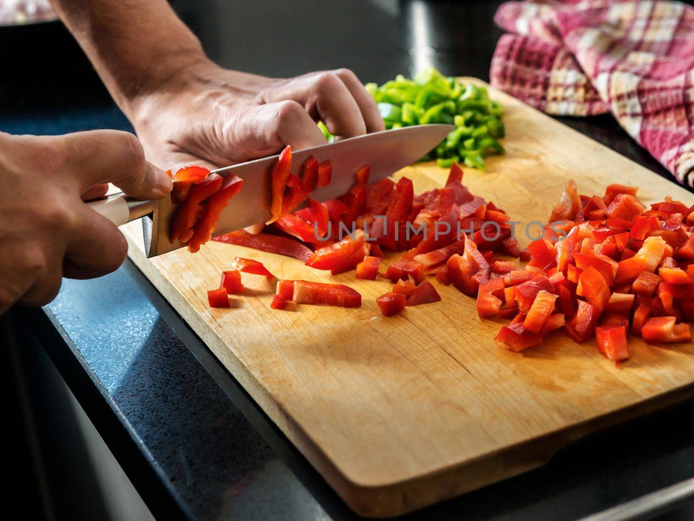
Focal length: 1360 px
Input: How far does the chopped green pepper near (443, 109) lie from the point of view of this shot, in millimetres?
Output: Roughly 814 mm
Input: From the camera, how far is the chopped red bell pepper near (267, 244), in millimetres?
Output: Roughly 705 mm
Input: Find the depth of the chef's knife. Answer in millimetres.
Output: Roughly 683 mm
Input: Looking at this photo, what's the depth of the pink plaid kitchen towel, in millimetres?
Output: Roughly 851 mm
